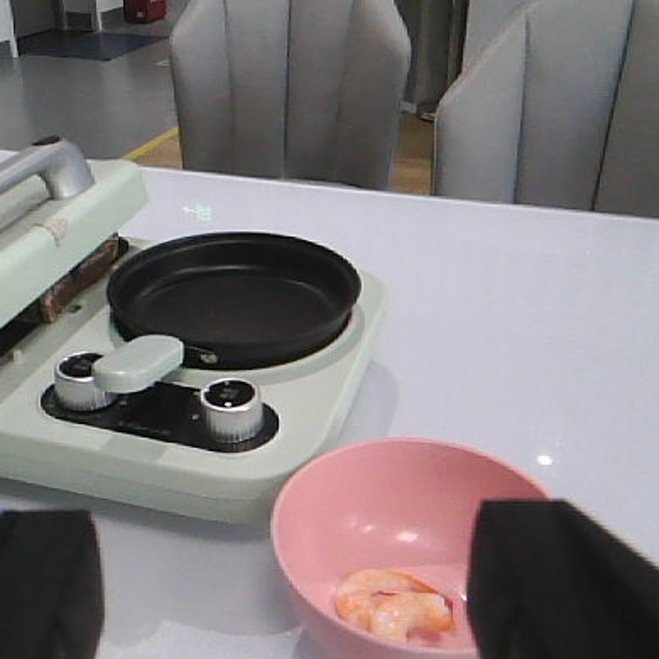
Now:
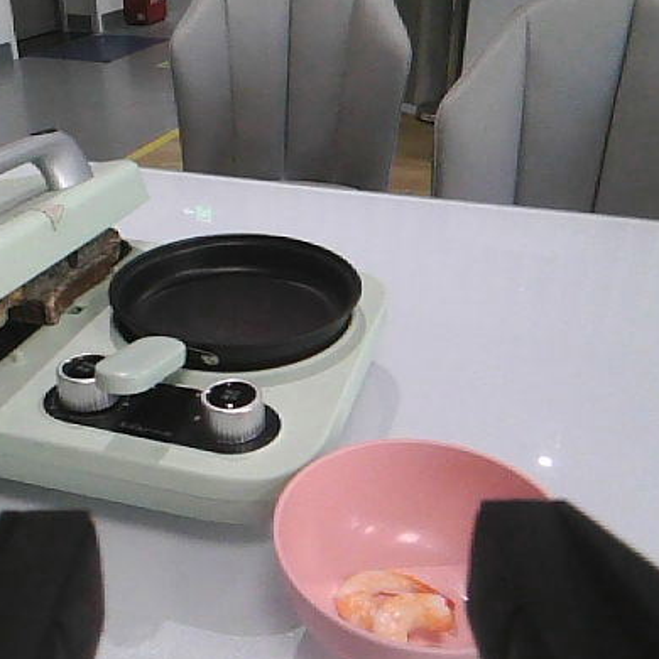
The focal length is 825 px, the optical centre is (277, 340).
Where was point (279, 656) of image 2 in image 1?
[277, 656]
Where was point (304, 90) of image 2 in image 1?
[304, 88]
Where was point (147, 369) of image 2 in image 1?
[146, 367]
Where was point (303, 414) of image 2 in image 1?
[301, 413]
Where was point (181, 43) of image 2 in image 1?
[180, 41]
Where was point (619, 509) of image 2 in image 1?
[618, 508]
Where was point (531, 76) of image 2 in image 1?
[531, 75]
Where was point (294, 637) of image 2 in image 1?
[292, 637]
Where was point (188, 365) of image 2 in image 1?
[186, 364]
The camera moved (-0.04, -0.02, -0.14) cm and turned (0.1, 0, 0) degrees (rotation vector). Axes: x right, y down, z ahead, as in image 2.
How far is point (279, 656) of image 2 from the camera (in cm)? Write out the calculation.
Same point in image 1: (277, 656)
Lens distortion: small
Without the rotation = (277, 656) rotated by (-0.1, 0, 0) degrees = (277, 658)
Parallax in x = 277 - 279 = -2 px, too small to triangulate
Estimated depth ~ 38.0 cm
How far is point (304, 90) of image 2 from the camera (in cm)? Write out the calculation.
Same point in image 1: (304, 88)
Lens distortion: small
Without the rotation = (304, 88) rotated by (-0.1, 0, 0) degrees = (304, 90)
Parallax in x = 304 - 304 = 0 px, too small to triangulate
Estimated depth ~ 173.1 cm
